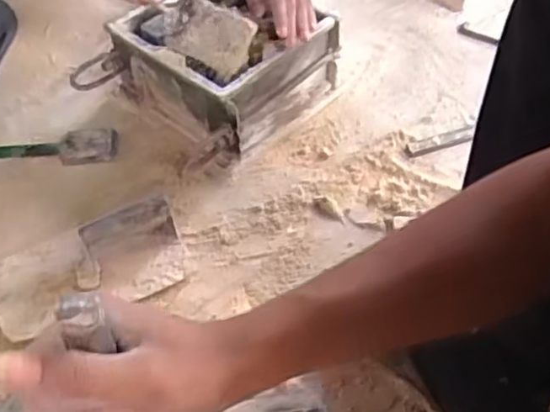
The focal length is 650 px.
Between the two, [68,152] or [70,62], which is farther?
[70,62]

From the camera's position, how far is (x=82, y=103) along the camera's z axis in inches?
37.84

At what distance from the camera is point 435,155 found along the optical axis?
2.911 ft

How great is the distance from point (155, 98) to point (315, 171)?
24.3 cm

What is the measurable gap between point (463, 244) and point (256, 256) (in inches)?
17.05

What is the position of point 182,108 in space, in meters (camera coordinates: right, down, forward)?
(-0.124, -0.132, 0.874)

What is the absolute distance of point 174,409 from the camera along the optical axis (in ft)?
0.976

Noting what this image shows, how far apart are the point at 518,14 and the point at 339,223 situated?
13.37 inches

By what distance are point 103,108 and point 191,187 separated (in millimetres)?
213

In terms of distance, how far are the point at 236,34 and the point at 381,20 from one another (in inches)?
15.21

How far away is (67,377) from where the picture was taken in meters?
0.270

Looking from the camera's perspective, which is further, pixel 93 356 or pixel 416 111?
pixel 416 111

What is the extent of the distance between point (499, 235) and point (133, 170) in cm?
59.8

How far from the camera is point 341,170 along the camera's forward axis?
87.7 cm

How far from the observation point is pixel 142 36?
2.854 feet

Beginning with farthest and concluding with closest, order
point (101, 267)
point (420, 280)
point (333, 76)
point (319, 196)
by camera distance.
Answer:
point (333, 76), point (319, 196), point (101, 267), point (420, 280)

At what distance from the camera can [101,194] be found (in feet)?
2.800

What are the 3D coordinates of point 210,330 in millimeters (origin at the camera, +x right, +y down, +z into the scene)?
(-33, 64, 337)

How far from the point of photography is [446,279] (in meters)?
0.370

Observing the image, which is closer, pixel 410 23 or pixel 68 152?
pixel 68 152

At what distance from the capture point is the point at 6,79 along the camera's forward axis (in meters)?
0.965

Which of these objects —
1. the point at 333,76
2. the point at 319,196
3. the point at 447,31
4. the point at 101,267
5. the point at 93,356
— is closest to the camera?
the point at 93,356

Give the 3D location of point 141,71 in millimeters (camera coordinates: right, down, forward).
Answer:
(-182, -184, 883)
